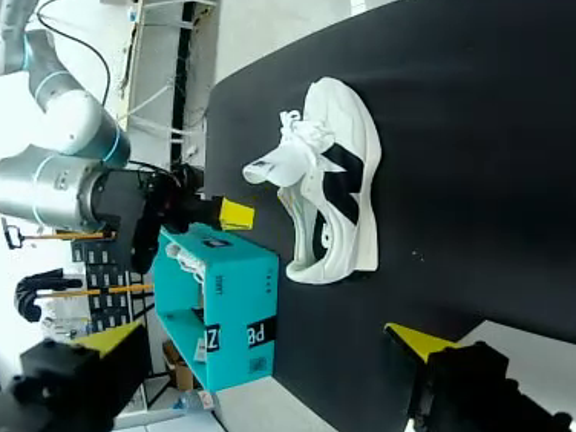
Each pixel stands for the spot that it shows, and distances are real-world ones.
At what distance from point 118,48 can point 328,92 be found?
329.3 centimetres

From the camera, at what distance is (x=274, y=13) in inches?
73.68

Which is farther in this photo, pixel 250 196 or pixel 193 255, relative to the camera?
pixel 250 196

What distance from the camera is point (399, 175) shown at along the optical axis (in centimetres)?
40.2

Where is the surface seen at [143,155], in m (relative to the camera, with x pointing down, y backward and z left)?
(-0.633, -3.066, 1.490)

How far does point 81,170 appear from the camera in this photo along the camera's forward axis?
1.062ft

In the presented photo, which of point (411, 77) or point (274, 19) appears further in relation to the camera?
point (274, 19)

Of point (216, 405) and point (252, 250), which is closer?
point (252, 250)

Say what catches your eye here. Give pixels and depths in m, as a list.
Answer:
- sneaker (327, 178): 0.398 m

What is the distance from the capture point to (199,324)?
0.86 meters

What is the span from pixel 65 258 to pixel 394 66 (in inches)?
133.36

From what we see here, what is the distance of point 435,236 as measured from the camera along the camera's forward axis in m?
0.36

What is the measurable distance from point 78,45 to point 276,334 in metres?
3.38

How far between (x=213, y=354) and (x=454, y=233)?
468mm

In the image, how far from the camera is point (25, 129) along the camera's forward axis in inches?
89.44

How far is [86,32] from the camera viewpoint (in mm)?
2443

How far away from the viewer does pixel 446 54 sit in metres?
0.32

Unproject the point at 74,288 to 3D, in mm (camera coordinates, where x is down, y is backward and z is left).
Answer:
(648, -2330, 1861)
